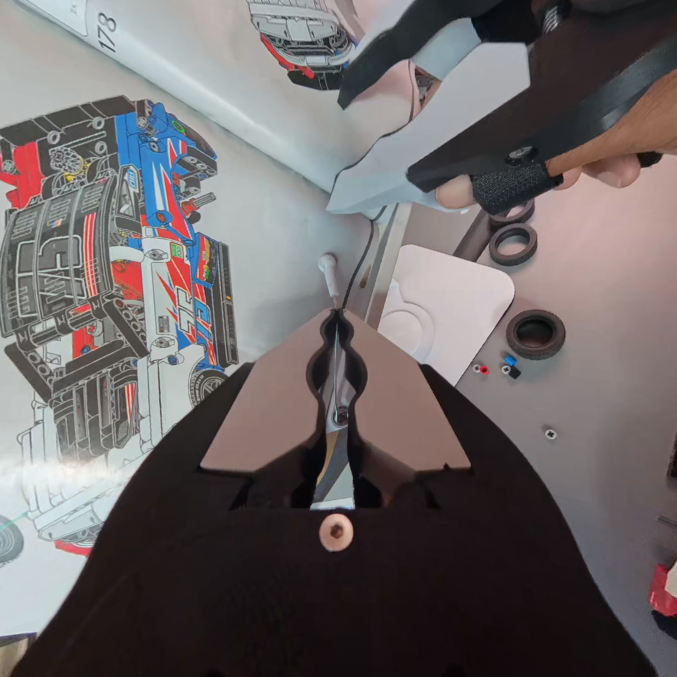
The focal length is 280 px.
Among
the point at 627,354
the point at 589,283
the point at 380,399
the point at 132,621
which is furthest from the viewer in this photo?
the point at 589,283

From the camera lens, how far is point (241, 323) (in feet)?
0.498

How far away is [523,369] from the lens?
0.264 meters

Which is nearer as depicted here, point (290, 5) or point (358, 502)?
point (290, 5)

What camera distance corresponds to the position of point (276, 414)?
0.255ft

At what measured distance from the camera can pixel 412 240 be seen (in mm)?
378

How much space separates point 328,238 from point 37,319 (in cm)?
13.7

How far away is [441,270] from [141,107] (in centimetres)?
29.8

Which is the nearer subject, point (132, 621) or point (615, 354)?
point (132, 621)

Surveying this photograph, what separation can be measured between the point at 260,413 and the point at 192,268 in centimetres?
9.8

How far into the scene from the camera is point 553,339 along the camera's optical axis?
0.239 m

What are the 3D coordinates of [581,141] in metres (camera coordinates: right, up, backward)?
(0.064, 0.052, -0.075)

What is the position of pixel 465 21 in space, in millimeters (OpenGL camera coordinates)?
(51, 129, -115)

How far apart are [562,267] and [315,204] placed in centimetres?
25.1

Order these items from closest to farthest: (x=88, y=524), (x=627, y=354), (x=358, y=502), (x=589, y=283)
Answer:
1. (x=88, y=524)
2. (x=627, y=354)
3. (x=589, y=283)
4. (x=358, y=502)

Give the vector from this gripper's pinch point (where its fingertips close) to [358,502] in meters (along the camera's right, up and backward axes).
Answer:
(0.022, -0.190, -0.151)

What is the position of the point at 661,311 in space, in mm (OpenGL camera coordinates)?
(252, 21, -222)

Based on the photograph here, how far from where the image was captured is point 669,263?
22.7cm

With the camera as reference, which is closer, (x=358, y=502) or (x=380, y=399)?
(x=380, y=399)

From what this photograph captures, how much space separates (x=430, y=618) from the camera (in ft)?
0.134

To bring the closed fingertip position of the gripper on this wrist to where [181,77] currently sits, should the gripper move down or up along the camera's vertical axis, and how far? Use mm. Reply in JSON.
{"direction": "up", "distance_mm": 101}

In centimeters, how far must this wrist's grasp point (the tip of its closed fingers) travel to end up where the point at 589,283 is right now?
24.8

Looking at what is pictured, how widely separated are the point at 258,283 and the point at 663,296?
307 millimetres

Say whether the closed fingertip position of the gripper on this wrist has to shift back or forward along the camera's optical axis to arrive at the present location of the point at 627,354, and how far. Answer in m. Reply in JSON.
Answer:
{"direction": "forward", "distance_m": 0.073}

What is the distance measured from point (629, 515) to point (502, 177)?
25.5cm

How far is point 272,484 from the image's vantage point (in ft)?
0.213

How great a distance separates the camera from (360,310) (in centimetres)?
17.8
